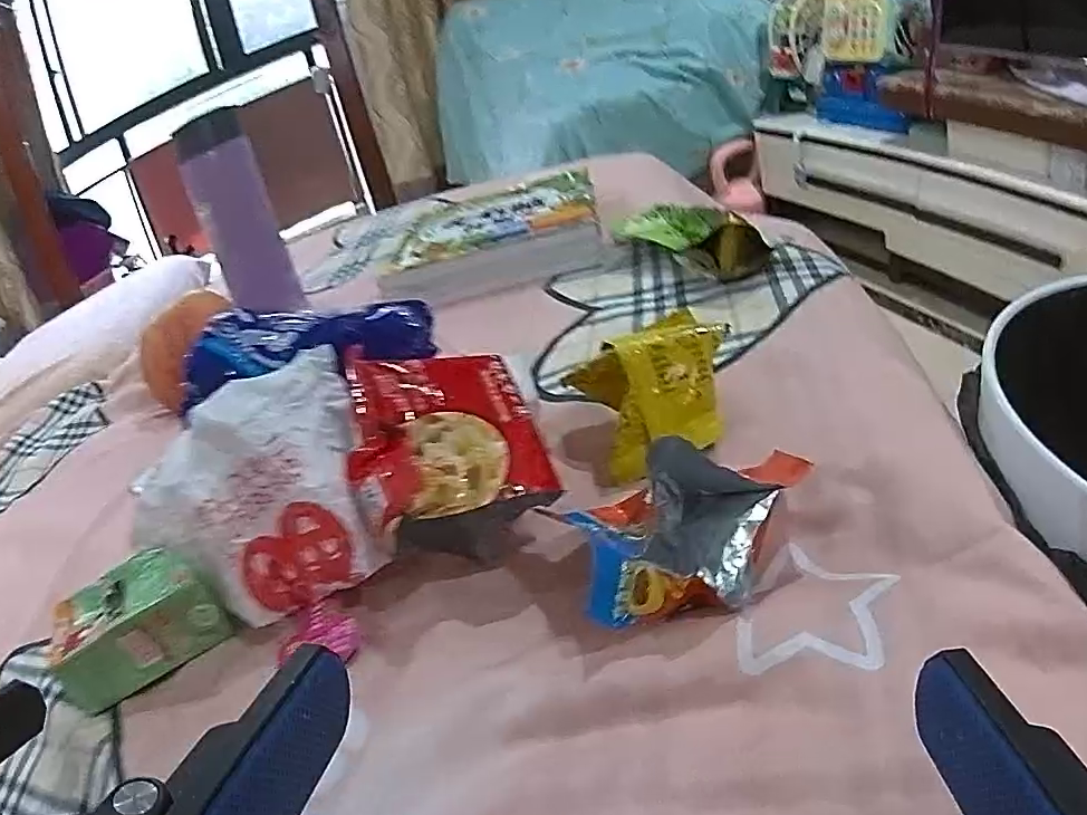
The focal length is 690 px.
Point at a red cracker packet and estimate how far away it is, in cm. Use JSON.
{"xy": [449, 447], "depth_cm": 22.2}
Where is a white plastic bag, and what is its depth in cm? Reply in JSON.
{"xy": [270, 491], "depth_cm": 21.9}
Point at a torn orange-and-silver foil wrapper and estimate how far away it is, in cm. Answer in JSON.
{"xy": [681, 534], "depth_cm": 19.8}
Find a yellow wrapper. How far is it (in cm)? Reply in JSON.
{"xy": [654, 383], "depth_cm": 25.6}
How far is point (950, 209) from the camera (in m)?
1.15
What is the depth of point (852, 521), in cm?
21.8
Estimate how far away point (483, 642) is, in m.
0.21
